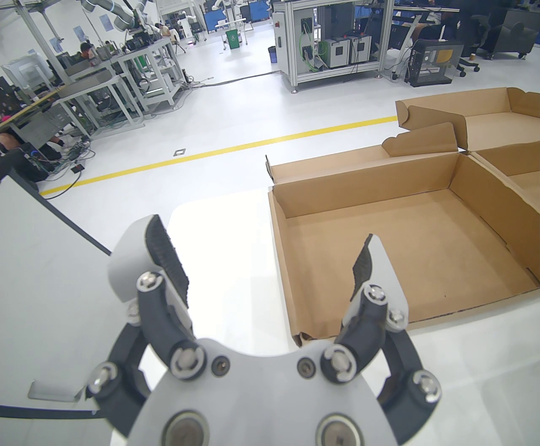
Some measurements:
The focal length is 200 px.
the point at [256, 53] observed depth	13.1 ft
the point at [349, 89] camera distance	7.4 ft
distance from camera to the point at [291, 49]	7.0 ft
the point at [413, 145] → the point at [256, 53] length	16.2 ft
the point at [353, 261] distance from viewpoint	0.9 ft
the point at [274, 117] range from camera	6.9 ft
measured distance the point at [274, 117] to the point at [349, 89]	3.3 ft
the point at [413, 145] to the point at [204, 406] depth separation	1.1 ft
